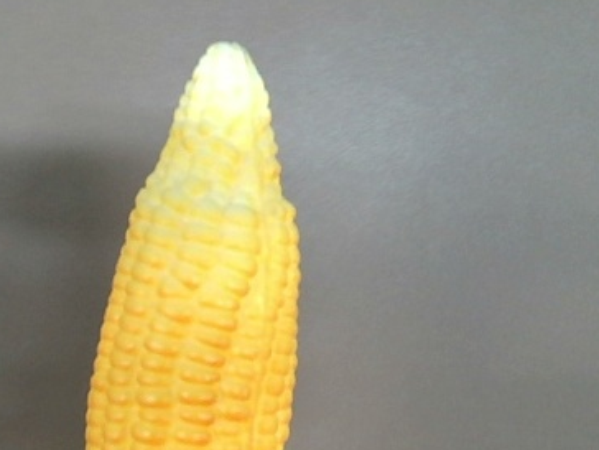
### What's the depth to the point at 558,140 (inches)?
roughly 10.9 inches

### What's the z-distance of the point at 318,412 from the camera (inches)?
roughly 10.9 inches

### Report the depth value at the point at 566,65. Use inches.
roughly 10.8 inches

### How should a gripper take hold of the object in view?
It should grasp the corn cob gently across its thicker body rather than by its narrow tip.

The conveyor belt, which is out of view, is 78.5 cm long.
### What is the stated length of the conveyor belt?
The conveyor belt is stated to be 78.5 cm long.

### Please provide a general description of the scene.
A single yellow-orange ear of corn, pale at its tapered tip, appears against a plain grey surface. It occupies the left part of the view, and its lower end extends beyond the bottom edge of the photo. A soft, darker shadow is visible to its left.

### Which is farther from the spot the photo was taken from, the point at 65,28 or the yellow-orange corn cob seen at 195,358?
the point at 65,28

